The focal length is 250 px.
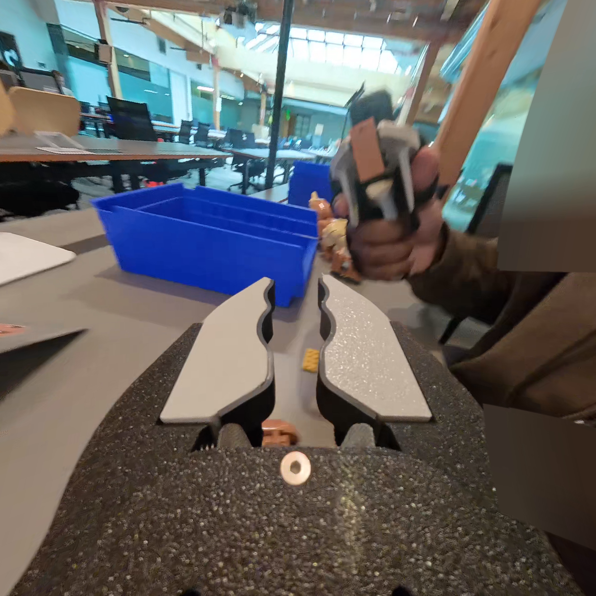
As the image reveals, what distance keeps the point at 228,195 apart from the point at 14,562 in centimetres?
49.5

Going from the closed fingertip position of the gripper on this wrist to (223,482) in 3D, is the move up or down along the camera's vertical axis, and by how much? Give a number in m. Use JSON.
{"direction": "down", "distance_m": 0.045}

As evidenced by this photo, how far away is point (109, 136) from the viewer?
4.31 metres

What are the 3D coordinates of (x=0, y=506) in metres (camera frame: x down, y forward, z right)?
(0.123, 0.148, -0.176)

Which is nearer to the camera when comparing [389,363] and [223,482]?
[223,482]

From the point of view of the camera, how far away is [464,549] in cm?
4.0

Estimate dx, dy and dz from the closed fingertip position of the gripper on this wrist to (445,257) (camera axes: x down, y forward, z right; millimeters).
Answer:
(-37, 140, 168)

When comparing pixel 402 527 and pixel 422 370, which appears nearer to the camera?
pixel 402 527

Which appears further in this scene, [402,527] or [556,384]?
[556,384]

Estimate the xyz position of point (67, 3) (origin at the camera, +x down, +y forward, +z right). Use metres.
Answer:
(-5.478, 4.652, -4.288)

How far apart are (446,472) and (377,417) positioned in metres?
0.02

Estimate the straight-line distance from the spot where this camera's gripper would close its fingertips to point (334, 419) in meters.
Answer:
0.08

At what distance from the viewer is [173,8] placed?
183.89 inches

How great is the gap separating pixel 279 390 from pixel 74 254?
400mm

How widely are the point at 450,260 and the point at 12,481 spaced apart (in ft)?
1.35

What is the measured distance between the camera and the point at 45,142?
1407mm

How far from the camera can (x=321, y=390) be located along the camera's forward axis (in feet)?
0.24

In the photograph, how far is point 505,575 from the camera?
0.04 metres

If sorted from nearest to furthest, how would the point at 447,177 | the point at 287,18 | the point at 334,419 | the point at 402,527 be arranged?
1. the point at 402,527
2. the point at 334,419
3. the point at 287,18
4. the point at 447,177

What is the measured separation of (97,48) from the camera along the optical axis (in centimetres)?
410.7

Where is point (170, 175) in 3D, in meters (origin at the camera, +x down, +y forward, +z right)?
(-1.204, 2.459, -1.250)

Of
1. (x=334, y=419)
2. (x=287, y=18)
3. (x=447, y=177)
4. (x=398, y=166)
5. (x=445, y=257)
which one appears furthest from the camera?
(x=447, y=177)

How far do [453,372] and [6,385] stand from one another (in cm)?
45.2

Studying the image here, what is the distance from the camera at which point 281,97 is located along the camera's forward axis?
1.38 m

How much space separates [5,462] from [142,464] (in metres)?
0.21

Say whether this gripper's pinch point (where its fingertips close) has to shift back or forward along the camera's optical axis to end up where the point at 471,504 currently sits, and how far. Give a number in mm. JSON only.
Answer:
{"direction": "back", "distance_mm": 99}

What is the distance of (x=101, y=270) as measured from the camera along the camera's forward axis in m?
0.37
